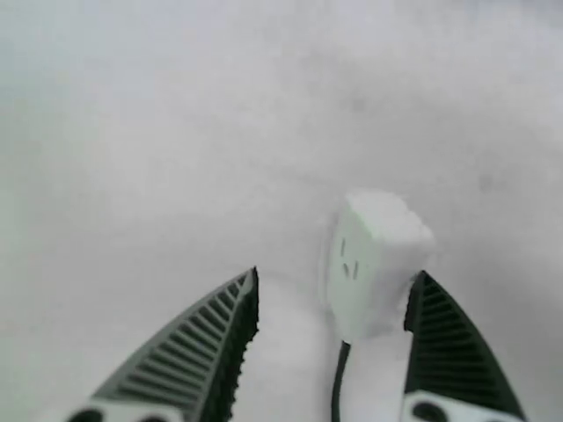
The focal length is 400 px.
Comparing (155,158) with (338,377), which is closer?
(155,158)

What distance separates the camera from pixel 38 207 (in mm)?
144

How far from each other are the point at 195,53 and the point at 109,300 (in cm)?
10.0

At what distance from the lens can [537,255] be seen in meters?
0.144

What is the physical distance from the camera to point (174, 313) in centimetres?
15.8

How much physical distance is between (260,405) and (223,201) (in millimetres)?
95

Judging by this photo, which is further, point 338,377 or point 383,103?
point 338,377

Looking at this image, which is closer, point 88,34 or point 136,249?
point 88,34

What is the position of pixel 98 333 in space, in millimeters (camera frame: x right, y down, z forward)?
(-72, 52, 165)

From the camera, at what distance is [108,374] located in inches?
6.80

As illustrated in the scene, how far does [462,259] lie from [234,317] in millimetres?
89

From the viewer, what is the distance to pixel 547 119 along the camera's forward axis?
0.413ft

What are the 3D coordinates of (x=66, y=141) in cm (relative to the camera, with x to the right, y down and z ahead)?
(-6.8, -2.2, 13.2)

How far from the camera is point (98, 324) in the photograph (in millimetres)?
164

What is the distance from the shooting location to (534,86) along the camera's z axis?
12.2 centimetres

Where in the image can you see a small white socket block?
(374, 258)

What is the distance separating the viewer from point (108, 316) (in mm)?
162

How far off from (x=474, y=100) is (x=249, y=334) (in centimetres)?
9.8
